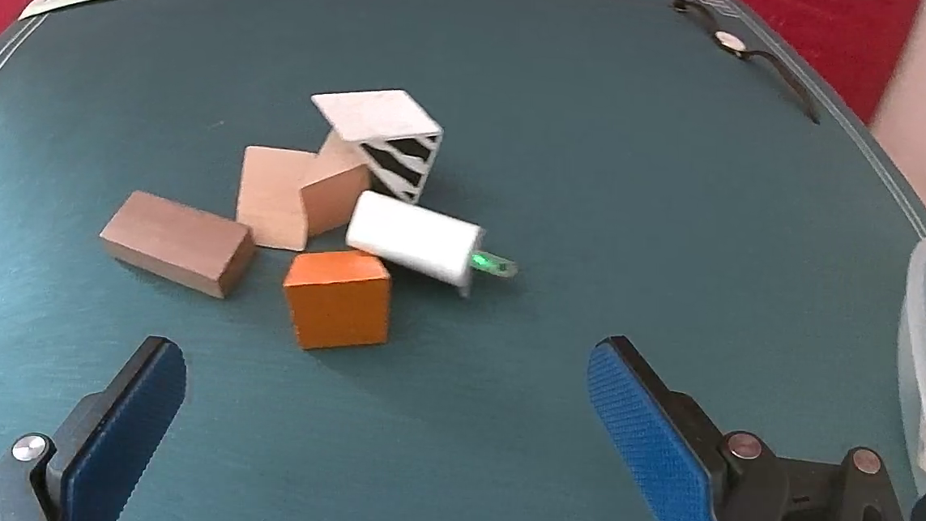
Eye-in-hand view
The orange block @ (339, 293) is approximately 3.0 cm in width.
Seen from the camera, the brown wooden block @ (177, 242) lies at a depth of 17.9 cm.
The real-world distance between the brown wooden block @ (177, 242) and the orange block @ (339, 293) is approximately 7.4 cm.
